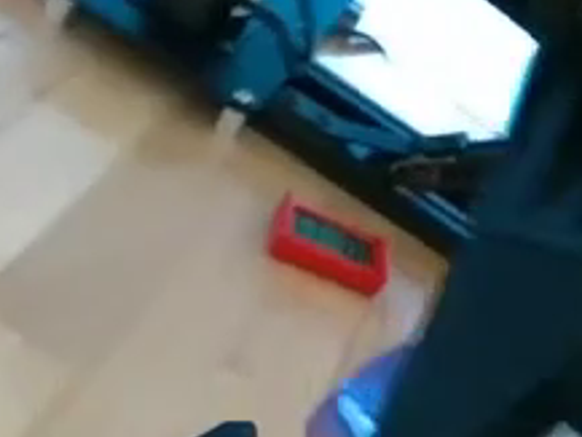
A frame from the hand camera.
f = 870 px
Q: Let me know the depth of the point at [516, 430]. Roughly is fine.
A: 9 cm
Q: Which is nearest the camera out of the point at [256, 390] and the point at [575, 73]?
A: the point at [575, 73]
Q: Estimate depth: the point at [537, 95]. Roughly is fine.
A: 12 cm
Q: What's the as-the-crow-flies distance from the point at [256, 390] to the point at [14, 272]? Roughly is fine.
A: 11 cm
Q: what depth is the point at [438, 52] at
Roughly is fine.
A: 68 cm
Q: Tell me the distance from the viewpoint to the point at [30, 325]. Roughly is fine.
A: 35 cm
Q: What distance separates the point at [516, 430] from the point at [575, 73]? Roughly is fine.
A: 6 cm
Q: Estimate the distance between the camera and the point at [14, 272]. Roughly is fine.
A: 36 cm
